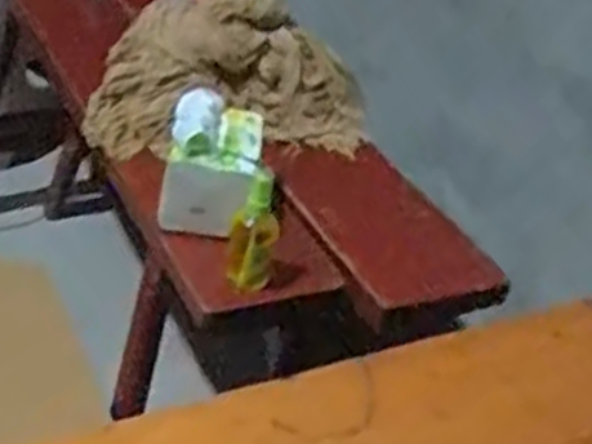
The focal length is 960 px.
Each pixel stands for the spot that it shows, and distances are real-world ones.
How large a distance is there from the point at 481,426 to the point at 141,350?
1.822 feet

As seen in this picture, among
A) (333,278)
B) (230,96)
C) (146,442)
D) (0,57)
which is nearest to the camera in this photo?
(146,442)

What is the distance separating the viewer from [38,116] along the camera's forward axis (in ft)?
5.687

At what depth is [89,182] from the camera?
1799mm

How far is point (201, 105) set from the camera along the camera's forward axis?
1.001 metres

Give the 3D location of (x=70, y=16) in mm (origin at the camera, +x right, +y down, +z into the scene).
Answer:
(-388, -354, 1618)

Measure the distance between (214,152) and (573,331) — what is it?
0.442 meters

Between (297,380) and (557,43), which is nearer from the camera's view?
(297,380)

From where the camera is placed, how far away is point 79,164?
5.801 ft

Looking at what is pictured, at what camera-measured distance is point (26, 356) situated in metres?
1.095

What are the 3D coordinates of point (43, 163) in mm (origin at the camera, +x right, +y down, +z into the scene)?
(-478, -111, 1783)

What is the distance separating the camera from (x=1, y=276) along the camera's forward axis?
3.420 ft

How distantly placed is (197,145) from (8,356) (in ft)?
1.149

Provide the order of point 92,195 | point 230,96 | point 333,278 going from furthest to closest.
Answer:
1. point 92,195
2. point 230,96
3. point 333,278

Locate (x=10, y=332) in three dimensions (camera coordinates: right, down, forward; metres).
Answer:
(-0.323, 0.125, 1.070)

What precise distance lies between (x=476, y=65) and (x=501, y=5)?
3.34 inches

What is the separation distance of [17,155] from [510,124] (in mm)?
943

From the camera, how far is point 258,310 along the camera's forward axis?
97.2 centimetres

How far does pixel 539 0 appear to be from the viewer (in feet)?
3.909

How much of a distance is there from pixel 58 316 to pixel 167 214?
22.4 cm

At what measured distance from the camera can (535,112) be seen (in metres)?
1.216

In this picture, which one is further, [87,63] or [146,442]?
[87,63]

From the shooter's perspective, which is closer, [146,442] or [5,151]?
[146,442]
